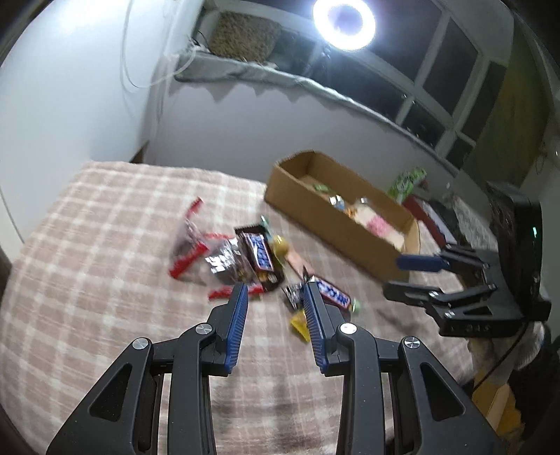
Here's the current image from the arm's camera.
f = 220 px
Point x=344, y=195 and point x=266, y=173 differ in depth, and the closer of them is point x=344, y=195.
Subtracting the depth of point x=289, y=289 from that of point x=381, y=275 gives 60 mm.
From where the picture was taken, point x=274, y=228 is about 305 mm away.
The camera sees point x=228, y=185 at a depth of 341 mm.
